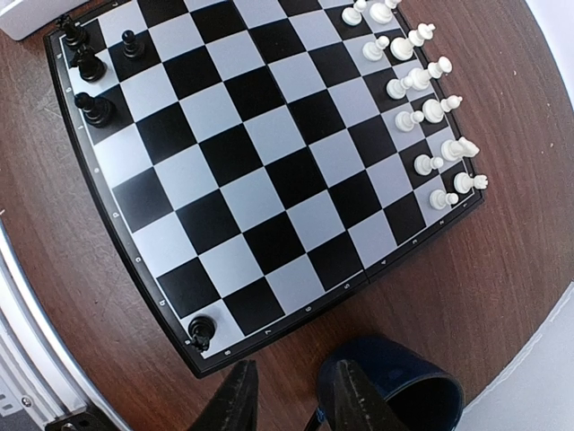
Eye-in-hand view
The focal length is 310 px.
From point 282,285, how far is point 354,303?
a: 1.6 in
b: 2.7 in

b

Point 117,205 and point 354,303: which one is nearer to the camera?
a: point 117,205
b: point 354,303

a

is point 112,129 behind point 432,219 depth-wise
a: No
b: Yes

a

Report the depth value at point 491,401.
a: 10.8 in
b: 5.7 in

a

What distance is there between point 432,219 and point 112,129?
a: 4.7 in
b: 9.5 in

b

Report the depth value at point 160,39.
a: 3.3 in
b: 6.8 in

b

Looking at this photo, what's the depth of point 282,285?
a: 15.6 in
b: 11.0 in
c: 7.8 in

c

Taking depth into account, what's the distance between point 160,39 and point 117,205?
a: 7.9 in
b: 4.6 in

b

